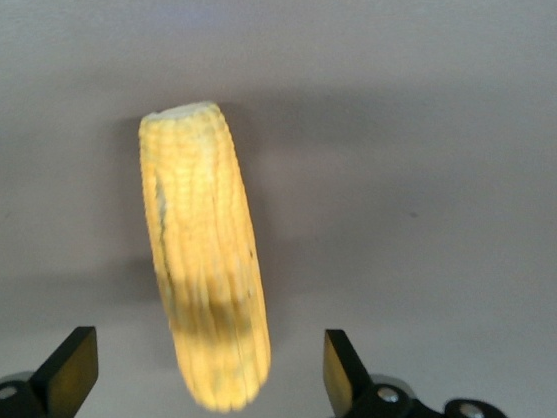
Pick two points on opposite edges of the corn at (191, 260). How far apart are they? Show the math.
Physical size ≈ 4.8 cm
Opposite edges: (154, 267), (255, 250)
Apparent size = √((255 - 154)² + (267 - 250)²) = 102 px
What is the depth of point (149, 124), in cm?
16.1
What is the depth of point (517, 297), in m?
0.26
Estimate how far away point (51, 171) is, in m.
0.19
